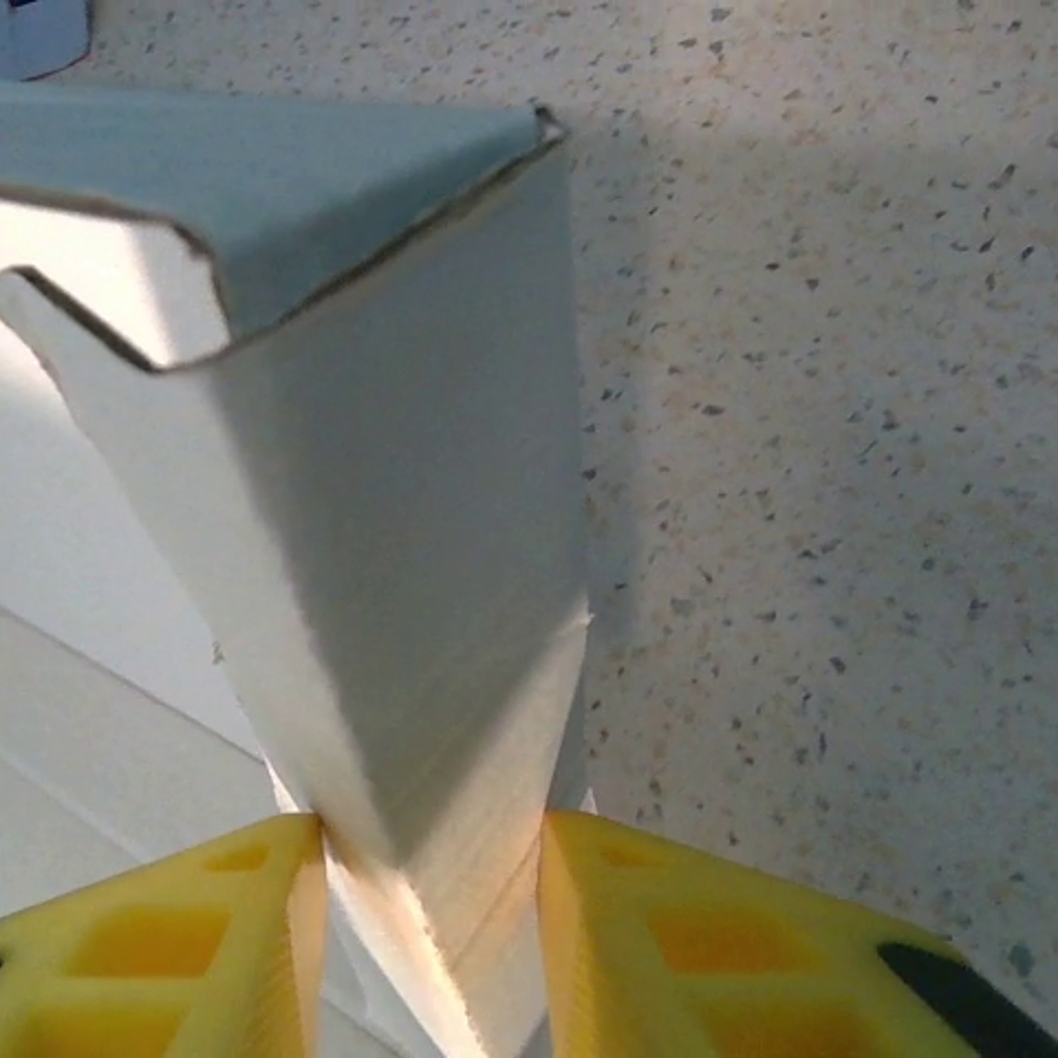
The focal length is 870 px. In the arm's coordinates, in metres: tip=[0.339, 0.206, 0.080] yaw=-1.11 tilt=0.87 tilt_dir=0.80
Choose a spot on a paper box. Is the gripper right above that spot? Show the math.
Paper box: pixel (210, 373)
Going straight down, the gripper lands at: (430, 858)
Error right in the picture ~ 0.006 m, after correcting for the viewing angle (in raw pixels, the point is left of the landing spot)
Error up in the picture ~ 0.028 m
Picture right, in the arm's axes = (cos(yaw), sin(yaw)) = (cos(-1.11), sin(-1.11)) = (0.445, -0.896)
Picture up, in the arm's axes = (-sin(yaw), cos(yaw)) = (0.896, 0.445)
Move = error right * picture right + error up * picture up = 0.006 * (0.445, -0.896) + 0.028 * (0.896, 0.445) = (0.028, 0.007) m
New position = tip + move = (0.339, 0.206) + (0.028, 0.007) = (0.367, 0.213) m
Length of the move = sqrt(0.028**2 + 0.007**2) = 0.029 m
Lined up (within 0.02 m)? 0.029 >= 0.02, so no
